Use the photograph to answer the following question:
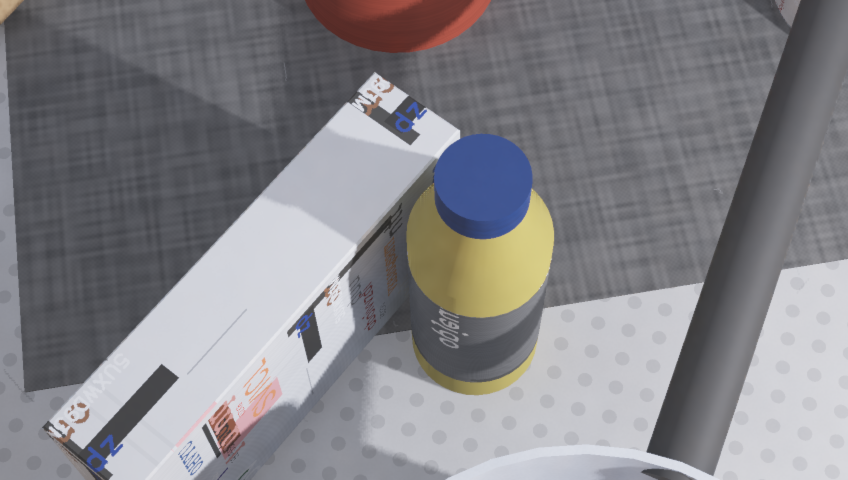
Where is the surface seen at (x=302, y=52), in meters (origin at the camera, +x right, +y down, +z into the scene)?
(-0.052, -0.080, 0.617)

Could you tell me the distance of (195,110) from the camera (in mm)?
605

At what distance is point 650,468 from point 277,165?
0.221 meters

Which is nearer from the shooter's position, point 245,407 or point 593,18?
point 245,407

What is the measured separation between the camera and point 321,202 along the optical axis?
485mm

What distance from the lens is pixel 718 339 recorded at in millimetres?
451

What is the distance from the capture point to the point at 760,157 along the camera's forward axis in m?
0.468

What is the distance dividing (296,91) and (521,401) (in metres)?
0.164

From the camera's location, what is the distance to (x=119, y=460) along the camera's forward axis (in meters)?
0.448

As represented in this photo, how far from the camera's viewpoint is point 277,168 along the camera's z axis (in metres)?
0.593

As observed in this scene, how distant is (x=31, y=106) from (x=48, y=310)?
9.4cm

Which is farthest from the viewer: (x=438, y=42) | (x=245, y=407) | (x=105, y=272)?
(x=438, y=42)

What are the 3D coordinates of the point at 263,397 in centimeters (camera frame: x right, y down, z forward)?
(-5.5, 5.4, 49.2)

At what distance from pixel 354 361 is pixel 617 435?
4.11 inches

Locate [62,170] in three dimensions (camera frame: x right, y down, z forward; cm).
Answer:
(-14.9, -2.9, 59.4)

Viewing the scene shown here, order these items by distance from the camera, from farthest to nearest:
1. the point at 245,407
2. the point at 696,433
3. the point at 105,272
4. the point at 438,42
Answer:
the point at 438,42 → the point at 105,272 → the point at 245,407 → the point at 696,433

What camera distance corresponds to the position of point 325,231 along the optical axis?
18.92 inches

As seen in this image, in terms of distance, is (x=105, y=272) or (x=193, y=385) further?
(x=105, y=272)

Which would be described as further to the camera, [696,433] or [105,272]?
[105,272]

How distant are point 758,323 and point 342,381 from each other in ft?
0.561

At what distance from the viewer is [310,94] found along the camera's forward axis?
608 mm

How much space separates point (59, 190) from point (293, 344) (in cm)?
15.9

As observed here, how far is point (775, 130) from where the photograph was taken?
46.9 centimetres
